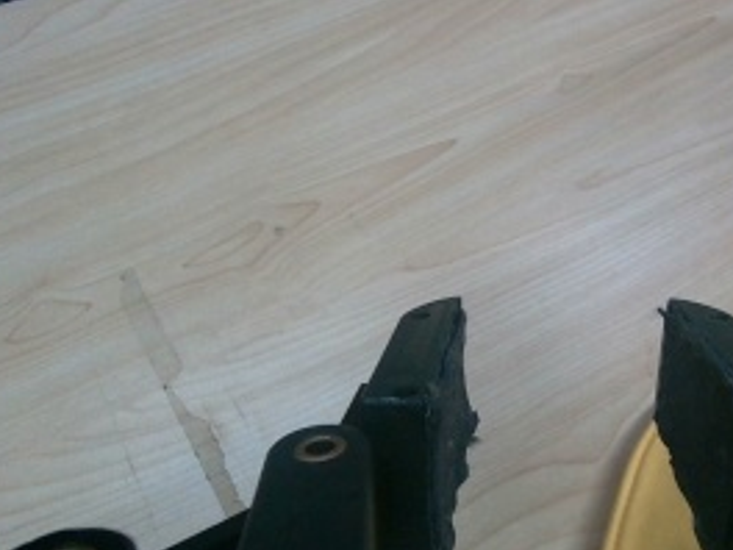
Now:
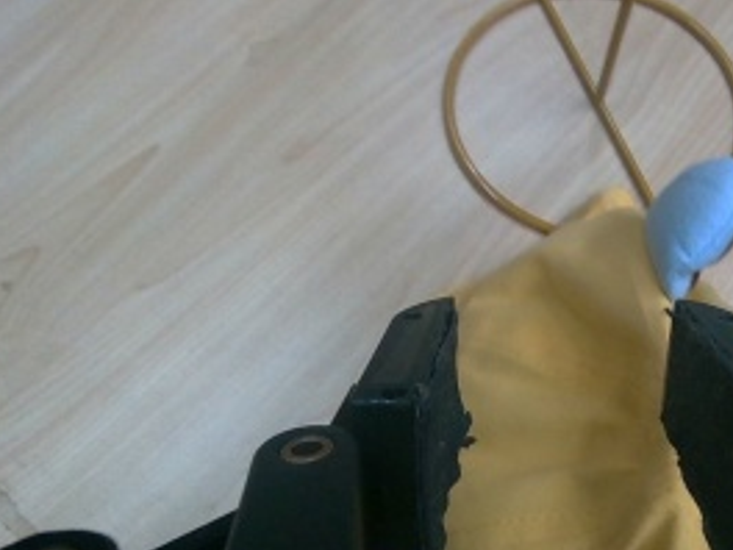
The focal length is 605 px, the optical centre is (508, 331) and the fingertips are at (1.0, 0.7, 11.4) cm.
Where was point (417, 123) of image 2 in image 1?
[720, 187]
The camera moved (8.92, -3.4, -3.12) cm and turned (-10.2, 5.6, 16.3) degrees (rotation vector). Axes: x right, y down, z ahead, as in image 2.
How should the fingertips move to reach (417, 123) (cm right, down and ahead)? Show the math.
In image 1: (720, 187)
Lens distortion: small
Without the rotation = (720, 187) rotated by (10.2, -5.6, -16.3) degrees = (602, 25)
Shift in x = 602 − 417 = 185 px
Pixels from centre = 602 − 508 = 94 px
Depth = (focal length × move right − pixels from centre × move ahead) ÷ shift = (605 × 8.92 − 94 × (-3.12)) ÷ 185 = (5396.6 − (-293.28)) ÷ 185 = 5689.88 ÷ 185 = 30.8 cm
Right of the camera = (x − centre x) × depth ÷ focal length = (417 − 508) × 30.8 ÷ 605 = -4.6 cm
Down from the camera = (y − centre y) × depth ÷ focal length = (123 − 331) × 30.8 ÷ 605 = -10.6 cm
From the fingertips = (right, down, depth) − fingertips = (-4.6, -10.6, 30.8) − (1.0, 0.7, 11.4) = (-5.6, -11.3, 19.4) cm
Is that point where the fingertips would close? no
